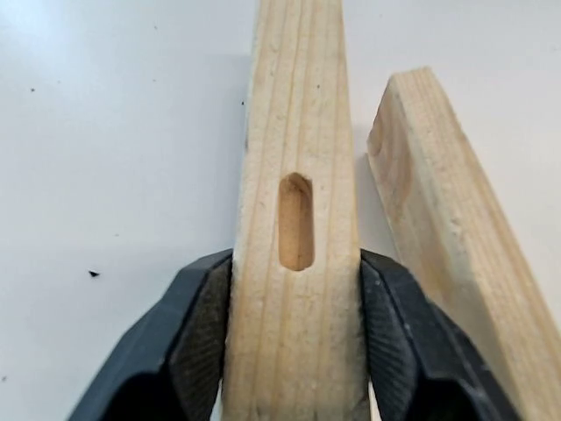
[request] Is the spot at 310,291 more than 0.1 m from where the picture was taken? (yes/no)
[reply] no
